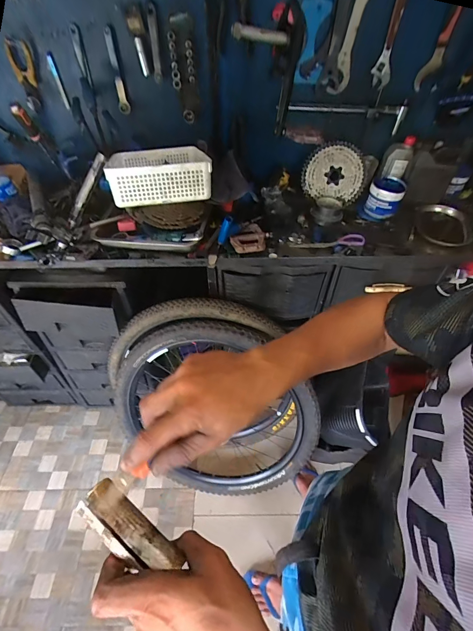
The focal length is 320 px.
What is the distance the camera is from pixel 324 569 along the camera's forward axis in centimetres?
34.2

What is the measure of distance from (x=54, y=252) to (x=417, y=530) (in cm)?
93.8

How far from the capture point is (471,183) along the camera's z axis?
1061 mm

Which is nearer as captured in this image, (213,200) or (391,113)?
(213,200)

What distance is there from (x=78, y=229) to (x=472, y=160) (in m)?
1.198

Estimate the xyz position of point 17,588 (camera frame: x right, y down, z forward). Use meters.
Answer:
(-0.742, 0.924, 1.092)

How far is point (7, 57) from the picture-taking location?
0.851 m

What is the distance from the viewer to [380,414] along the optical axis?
1240mm

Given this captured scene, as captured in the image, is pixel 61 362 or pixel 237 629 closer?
pixel 237 629

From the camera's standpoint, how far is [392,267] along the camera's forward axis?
924mm

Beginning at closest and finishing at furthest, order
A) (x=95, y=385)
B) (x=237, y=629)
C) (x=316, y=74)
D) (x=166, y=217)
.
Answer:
1. (x=237, y=629)
2. (x=166, y=217)
3. (x=316, y=74)
4. (x=95, y=385)

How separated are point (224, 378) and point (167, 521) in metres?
1.169

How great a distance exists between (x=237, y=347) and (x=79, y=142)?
0.817 meters

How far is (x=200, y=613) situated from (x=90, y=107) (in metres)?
1.086

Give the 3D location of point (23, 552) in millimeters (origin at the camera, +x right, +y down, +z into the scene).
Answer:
(-763, 850, 1155)

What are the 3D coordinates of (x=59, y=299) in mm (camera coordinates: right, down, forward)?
(-532, -48, 973)

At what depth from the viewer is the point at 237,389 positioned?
314 mm

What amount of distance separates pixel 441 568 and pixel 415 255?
846mm

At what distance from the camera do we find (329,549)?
1.140ft

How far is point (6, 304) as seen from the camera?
1009mm

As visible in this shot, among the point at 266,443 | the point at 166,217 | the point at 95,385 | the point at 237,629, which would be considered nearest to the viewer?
the point at 237,629

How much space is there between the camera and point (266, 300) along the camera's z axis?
1023 millimetres

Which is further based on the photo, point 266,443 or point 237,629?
point 266,443
